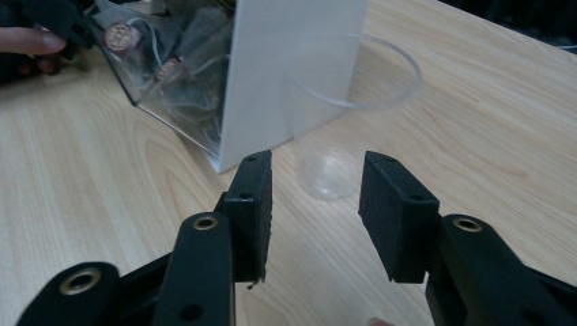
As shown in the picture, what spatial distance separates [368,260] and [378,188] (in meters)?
0.107

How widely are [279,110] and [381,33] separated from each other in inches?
9.77

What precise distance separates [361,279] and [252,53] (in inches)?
5.72

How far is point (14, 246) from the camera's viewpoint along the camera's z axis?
0.179 meters

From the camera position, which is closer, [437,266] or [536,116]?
[437,266]

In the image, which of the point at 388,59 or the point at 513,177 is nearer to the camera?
the point at 388,59

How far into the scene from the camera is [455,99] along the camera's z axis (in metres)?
0.293

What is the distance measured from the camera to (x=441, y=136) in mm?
257

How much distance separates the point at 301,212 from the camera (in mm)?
202

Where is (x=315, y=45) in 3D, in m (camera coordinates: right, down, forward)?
(0.018, -0.077, 0.192)

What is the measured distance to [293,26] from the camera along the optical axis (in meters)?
0.171

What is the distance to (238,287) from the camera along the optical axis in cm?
16.8

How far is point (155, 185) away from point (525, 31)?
2252mm

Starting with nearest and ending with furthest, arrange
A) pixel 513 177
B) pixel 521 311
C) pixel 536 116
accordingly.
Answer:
pixel 521 311, pixel 513 177, pixel 536 116

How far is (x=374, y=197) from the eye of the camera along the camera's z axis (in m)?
0.094

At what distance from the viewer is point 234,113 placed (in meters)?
0.188

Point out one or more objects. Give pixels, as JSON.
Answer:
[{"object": "upright clear plastic cup", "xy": [350, 116]}]

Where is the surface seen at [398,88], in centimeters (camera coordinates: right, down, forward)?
(6.3, -4.3, 16.7)
